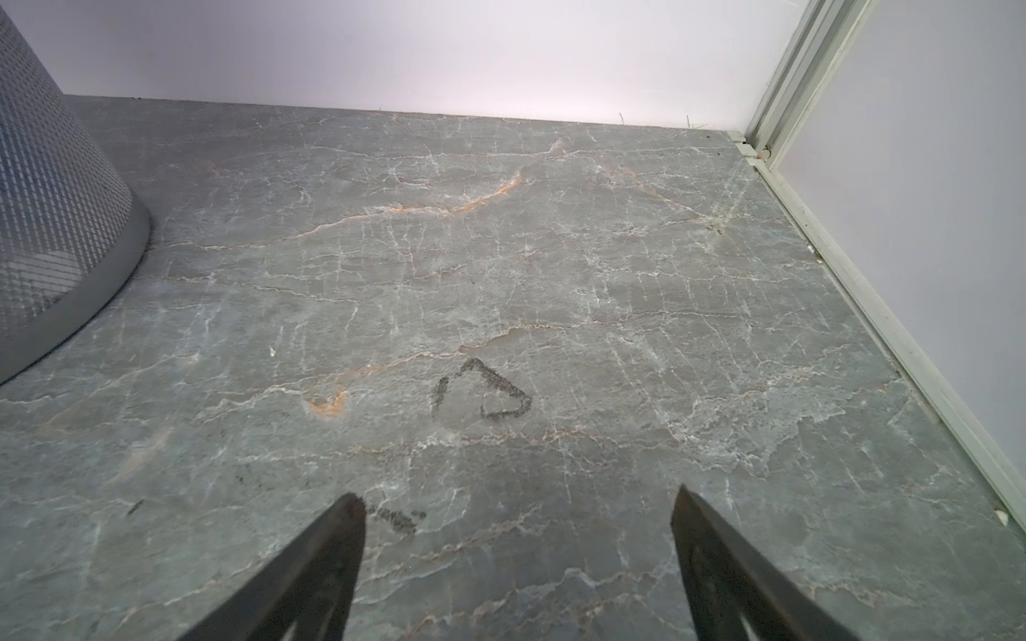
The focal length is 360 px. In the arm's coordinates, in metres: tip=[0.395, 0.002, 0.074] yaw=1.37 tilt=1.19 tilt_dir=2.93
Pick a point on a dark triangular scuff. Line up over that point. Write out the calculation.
Dark triangular scuff: at (482, 394)
Where the gripper would land: (512, 558)
Offset right in the image ≈ -0.015 m
Offset up in the image ≈ 0.066 m
Image right, in the arm's axes = (cos(yaw), sin(yaw)) = (cos(1.37), sin(1.37)) = (0.199, 0.980)
Image up, in the arm's axes = (-sin(yaw), cos(yaw)) = (-0.980, 0.199)
Move = offset right × image right + offset up × image up = -0.015 × (0.199, 0.980) + 0.066 × (-0.980, 0.199) = (-0.068, -0.002) m
New position = tip + move = (0.395, 0.002) + (-0.068, -0.002) = (0.327, 0.000) m
Distance to move = √((-0.068)² + (-0.002)²) = 0.068 m
Already lined up (within 0.02 m)? 0.068 ≥ 0.02, so no
